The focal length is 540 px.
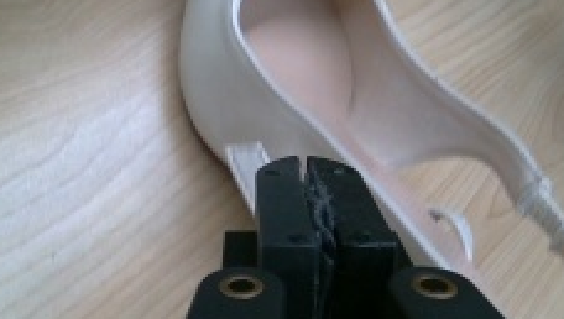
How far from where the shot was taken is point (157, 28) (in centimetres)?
20.7

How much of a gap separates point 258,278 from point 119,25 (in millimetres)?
152

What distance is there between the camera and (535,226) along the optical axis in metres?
0.267

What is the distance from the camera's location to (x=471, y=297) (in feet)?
0.240

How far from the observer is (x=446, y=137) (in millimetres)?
196

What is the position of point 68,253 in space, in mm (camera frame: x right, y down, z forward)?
(-67, 29, 163)

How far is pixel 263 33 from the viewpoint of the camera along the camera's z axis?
226mm

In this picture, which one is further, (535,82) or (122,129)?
(535,82)

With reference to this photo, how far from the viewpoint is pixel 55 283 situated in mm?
158

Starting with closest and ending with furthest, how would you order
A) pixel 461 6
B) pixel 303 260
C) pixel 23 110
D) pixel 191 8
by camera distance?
pixel 303 260 → pixel 23 110 → pixel 191 8 → pixel 461 6

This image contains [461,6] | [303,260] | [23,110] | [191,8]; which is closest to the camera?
[303,260]

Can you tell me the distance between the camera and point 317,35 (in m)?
0.233

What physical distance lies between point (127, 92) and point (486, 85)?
18.7 cm

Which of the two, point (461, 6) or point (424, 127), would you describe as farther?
point (461, 6)

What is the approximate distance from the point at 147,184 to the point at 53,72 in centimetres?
5.0

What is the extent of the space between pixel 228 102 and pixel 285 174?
7.2cm

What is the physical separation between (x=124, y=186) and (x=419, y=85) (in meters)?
0.110

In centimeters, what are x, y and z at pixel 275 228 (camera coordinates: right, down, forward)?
(-0.1, 1.1, 8.6)

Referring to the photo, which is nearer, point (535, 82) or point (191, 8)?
point (191, 8)

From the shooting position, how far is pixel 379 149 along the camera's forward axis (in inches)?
8.47

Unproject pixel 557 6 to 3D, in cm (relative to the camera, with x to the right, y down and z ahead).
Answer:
(17.0, -9.4, 34.8)

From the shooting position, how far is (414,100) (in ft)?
0.662

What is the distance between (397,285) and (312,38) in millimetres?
171
